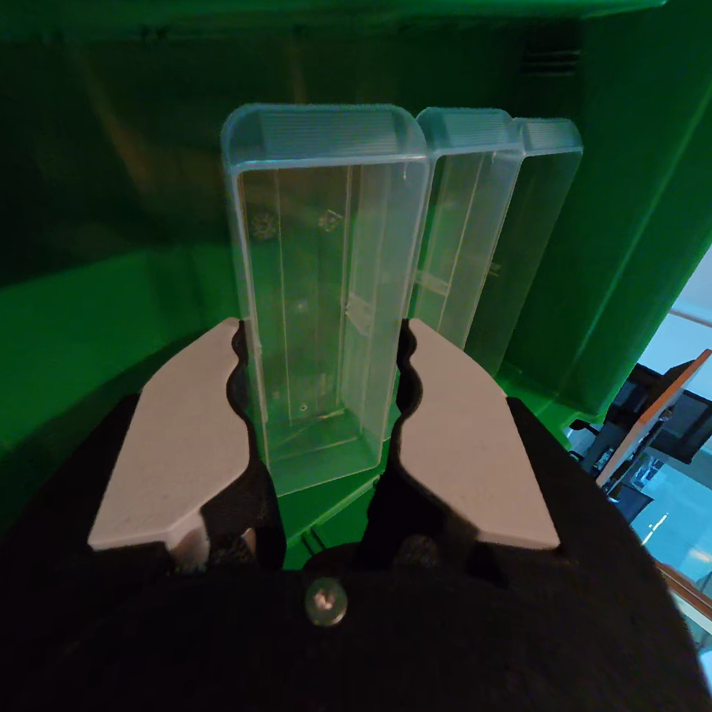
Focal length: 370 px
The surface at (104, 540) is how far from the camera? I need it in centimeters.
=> Estimated at 5.8 cm.
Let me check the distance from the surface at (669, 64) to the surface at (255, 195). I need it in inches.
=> I'd say 6.9 in.
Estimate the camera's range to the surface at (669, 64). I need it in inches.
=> It's about 6.2 in away.
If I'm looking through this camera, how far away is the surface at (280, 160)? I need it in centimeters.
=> 9.4 cm.
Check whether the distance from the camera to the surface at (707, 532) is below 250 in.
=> yes
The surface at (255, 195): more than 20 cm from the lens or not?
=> no
